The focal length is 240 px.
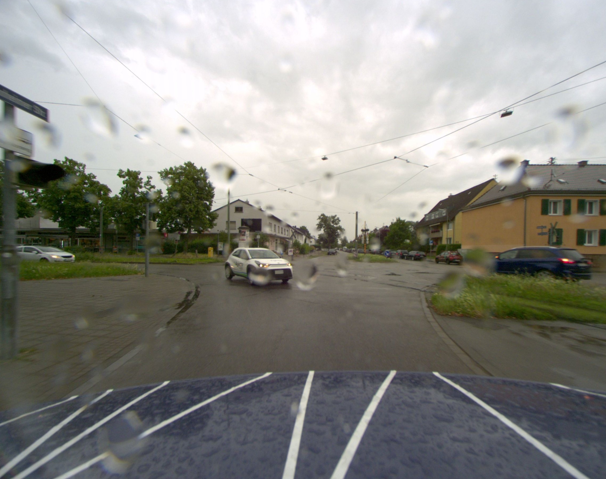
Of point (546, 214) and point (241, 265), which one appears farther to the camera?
point (546, 214)

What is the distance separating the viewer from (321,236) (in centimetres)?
7355

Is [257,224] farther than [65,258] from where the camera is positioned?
Yes

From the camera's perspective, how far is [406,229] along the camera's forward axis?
188ft

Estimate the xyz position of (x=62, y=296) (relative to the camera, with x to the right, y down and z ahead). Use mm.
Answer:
(-7627, 1827, 7943)

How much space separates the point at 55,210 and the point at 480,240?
174 ft

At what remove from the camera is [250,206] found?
42072mm

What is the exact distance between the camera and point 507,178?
89.0 ft

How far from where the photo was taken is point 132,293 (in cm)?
888

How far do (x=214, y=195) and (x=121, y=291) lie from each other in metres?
27.1

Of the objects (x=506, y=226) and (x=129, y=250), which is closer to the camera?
(x=506, y=226)

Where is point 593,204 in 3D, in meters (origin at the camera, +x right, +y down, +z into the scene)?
(26.50, -3.12, 21.08)

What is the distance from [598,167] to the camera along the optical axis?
2519 cm

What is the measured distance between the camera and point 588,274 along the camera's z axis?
937 cm

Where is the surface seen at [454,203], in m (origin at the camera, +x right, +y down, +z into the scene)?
(29.69, -6.90, 46.30)

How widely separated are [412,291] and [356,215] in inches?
995

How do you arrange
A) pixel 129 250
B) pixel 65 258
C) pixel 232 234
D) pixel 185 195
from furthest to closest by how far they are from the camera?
pixel 232 234 > pixel 129 250 > pixel 185 195 > pixel 65 258

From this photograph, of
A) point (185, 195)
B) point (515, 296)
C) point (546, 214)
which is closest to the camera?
point (515, 296)

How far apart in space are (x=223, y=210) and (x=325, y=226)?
41.3 meters

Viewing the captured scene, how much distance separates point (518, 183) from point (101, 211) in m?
51.1

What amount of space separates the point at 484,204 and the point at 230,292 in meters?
30.0

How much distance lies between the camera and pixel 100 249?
113 ft

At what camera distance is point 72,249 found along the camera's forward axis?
1362 inches
